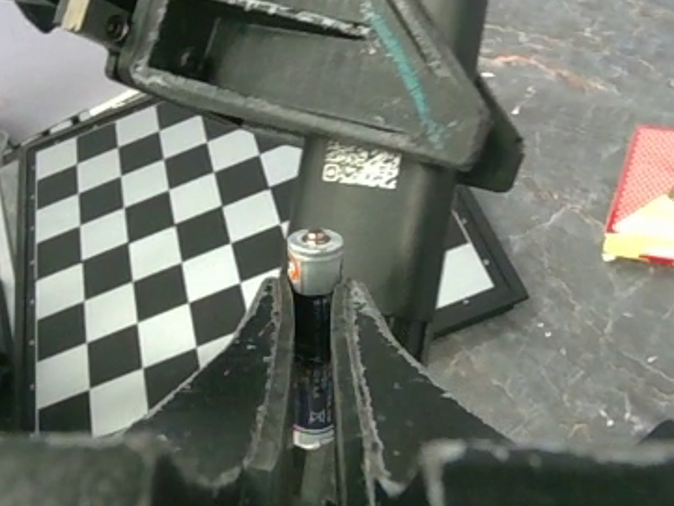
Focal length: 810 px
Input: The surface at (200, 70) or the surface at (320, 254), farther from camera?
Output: the surface at (200, 70)
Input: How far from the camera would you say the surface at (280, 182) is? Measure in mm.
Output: about 560 millimeters
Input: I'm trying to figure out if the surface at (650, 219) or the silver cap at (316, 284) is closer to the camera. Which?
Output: the silver cap at (316, 284)
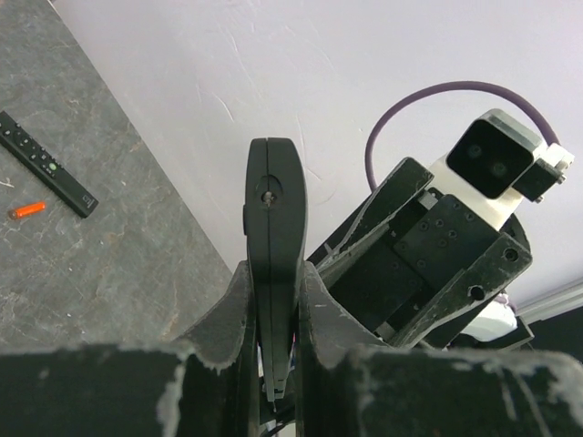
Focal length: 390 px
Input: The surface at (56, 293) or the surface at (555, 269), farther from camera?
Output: the surface at (555, 269)
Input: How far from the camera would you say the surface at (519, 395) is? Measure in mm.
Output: about 32 millimeters
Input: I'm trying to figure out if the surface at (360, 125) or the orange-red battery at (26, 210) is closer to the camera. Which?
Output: the orange-red battery at (26, 210)
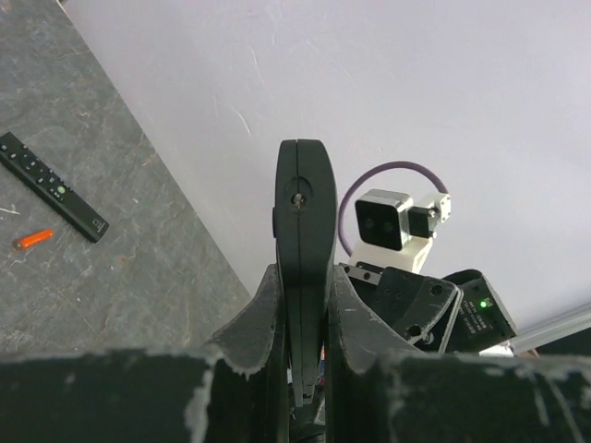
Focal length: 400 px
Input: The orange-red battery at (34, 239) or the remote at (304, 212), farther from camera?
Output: the orange-red battery
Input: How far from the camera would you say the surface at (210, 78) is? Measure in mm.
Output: about 742 millimeters
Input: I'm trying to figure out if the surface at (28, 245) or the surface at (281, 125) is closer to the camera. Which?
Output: the surface at (28, 245)
